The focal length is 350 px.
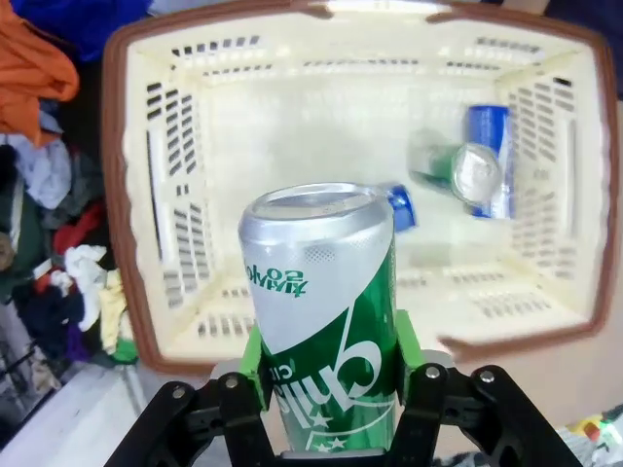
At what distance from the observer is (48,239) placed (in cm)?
111.4

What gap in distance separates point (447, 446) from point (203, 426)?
558 millimetres

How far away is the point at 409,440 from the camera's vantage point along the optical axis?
0.257ft

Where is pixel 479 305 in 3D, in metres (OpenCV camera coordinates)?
(0.157, 0.062, 0.305)

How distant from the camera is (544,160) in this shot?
0.302 m

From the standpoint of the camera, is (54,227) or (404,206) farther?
(54,227)

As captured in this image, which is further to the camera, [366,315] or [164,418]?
[366,315]

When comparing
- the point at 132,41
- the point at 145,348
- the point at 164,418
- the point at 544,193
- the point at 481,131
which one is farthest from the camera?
the point at 481,131

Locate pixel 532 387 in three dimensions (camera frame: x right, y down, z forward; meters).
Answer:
(0.365, 0.246, 0.470)

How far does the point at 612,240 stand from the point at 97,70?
1.191 metres

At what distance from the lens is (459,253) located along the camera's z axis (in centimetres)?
42.1

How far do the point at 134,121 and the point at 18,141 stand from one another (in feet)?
4.298

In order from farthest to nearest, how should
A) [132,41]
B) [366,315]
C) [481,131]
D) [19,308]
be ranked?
[19,308], [481,131], [132,41], [366,315]

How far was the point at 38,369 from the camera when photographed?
1323 millimetres

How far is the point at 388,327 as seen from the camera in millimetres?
118

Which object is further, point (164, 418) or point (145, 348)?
point (145, 348)

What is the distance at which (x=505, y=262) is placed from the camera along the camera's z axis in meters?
0.406

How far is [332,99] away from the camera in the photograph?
39.0cm

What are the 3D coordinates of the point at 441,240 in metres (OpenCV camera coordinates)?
(0.159, 0.001, 0.419)

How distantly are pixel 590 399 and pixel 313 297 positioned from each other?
0.720 metres

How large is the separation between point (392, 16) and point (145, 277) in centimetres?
25.5

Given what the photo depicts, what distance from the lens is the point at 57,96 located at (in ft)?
2.656

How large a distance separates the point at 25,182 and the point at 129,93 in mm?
1269
